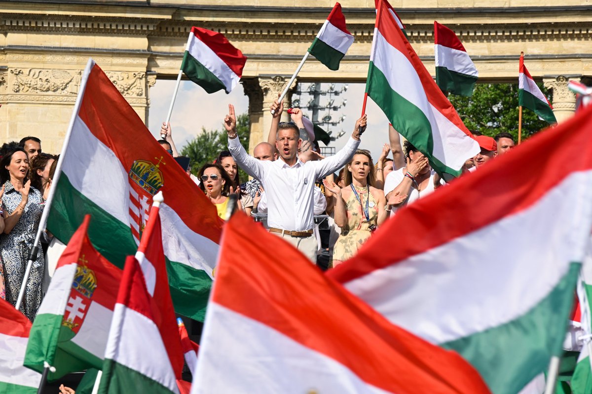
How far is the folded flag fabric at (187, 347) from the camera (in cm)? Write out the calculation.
Edges: (180, 318), (193, 378)
Actual size ≈ 42.0 cm
Size in pixels = √((193 − 180)² + (378 − 318)²) = 61 px
Focal length ≈ 1630 px
Depth = focal length × actual size ÷ size in pixels = 1630 × 42.0 ÷ 61 = 1122.3 cm
